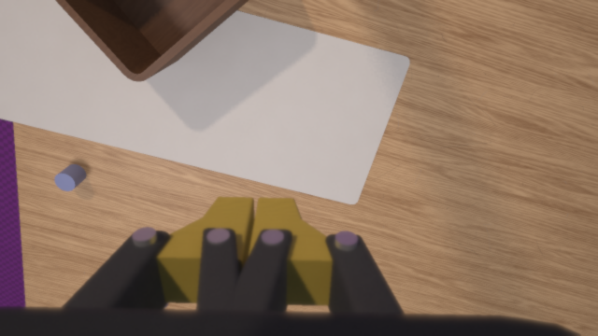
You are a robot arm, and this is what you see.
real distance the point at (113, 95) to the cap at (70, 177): 13.0 cm
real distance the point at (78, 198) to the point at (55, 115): 12.9 cm
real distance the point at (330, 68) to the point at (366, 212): 21.1 cm
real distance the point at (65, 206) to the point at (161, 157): 18.2 cm
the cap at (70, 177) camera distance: 51.9 cm
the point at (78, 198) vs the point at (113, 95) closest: the point at (113, 95)
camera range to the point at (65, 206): 57.5 cm
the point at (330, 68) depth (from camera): 46.0 cm
